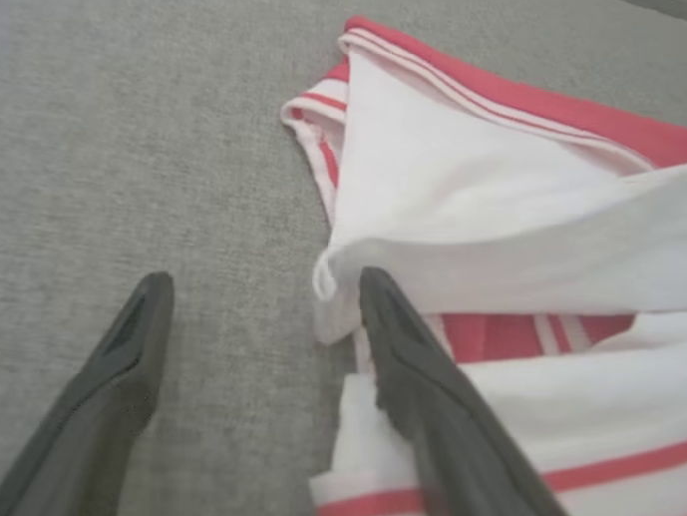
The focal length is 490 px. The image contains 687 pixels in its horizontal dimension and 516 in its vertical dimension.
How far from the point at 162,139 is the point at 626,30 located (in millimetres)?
261

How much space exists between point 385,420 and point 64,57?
14.1 cm

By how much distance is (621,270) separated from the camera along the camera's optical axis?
12.9 cm

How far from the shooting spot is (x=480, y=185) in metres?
0.14

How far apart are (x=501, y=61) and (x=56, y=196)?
177 mm

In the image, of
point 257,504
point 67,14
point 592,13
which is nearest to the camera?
point 257,504

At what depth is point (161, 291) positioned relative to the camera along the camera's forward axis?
9.1cm

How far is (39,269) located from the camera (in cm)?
10.1

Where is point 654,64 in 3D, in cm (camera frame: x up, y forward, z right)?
(9.3, 25.2, 14.8)

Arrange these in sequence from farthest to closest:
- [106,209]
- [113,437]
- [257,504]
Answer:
1. [106,209]
2. [257,504]
3. [113,437]

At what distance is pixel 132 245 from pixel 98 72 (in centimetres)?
6.7

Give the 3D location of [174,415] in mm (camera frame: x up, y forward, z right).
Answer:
(-32, 95, -34)

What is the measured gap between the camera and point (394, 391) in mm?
86

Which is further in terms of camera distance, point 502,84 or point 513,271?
point 502,84

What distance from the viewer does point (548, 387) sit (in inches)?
4.22

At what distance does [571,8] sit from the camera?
0.28m

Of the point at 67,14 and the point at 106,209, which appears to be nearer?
the point at 106,209

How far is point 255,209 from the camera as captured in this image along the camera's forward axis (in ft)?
0.42

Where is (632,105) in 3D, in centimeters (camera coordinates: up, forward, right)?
(6.3, 21.7, 11.8)

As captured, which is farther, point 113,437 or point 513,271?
point 513,271

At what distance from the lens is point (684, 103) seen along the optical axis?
232 mm

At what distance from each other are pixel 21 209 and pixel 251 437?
77mm

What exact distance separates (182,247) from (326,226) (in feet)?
0.13
